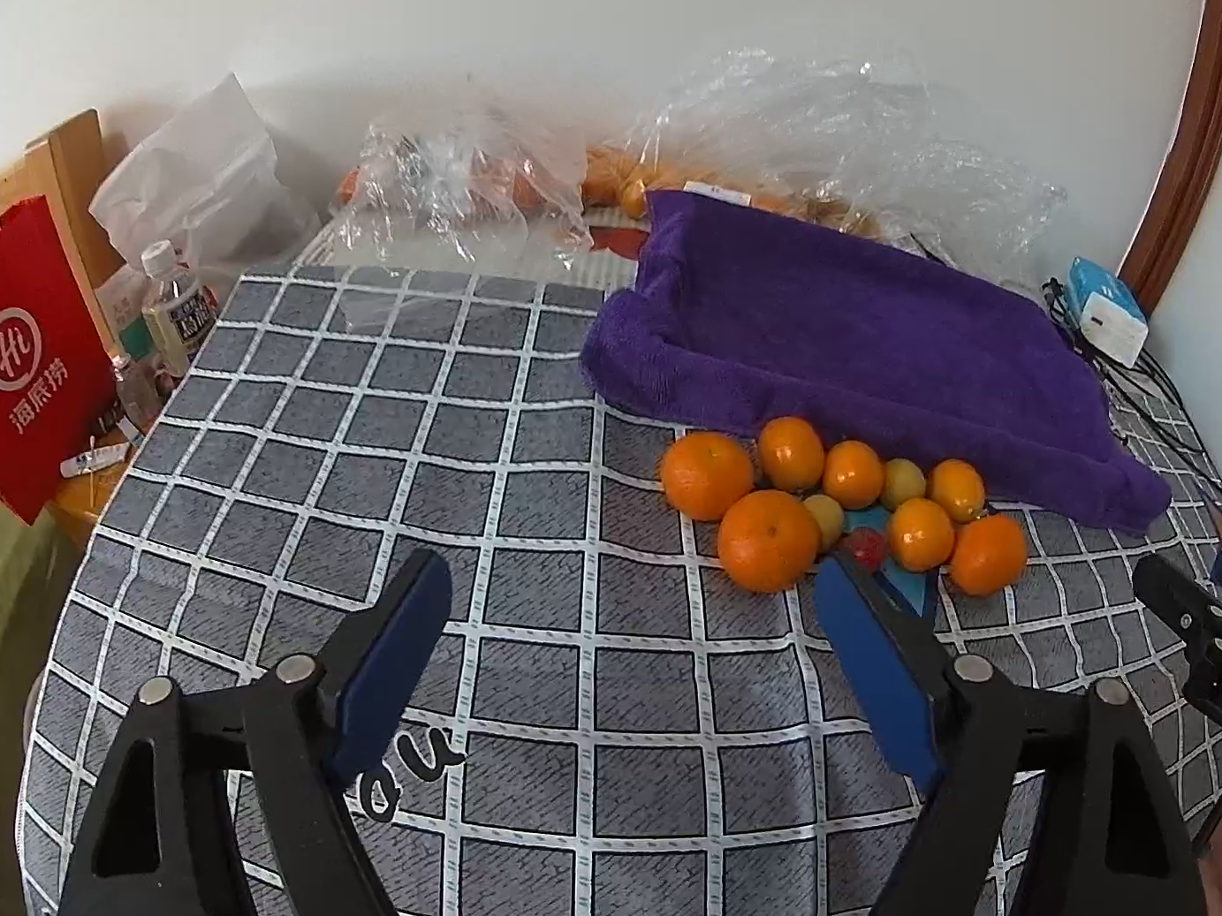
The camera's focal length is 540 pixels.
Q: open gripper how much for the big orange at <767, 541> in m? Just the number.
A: 0.040
